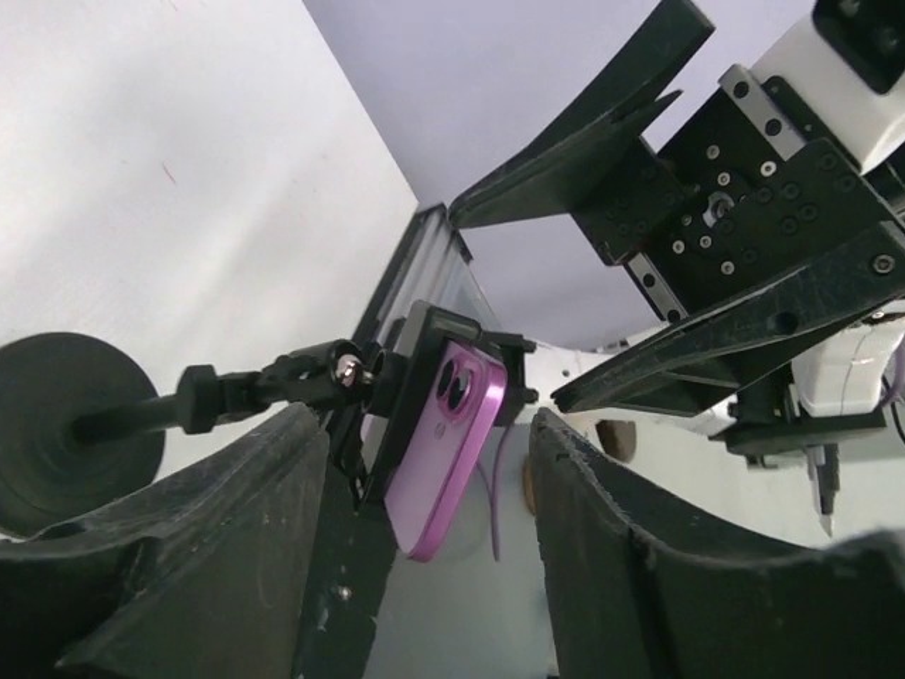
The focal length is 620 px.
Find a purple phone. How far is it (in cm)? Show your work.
Location: (433, 474)
Endpoints: (401, 548), (484, 352)
Apparent size = √((484 − 401)² + (548 − 352)²) = 213 px
True size ≈ 7.0 cm
Depth = focal length × true size ÷ apparent size = 620 × 7.0 ÷ 213 = 20.4 cm
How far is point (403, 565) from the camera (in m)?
0.58
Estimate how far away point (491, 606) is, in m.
0.72
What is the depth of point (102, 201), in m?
0.39
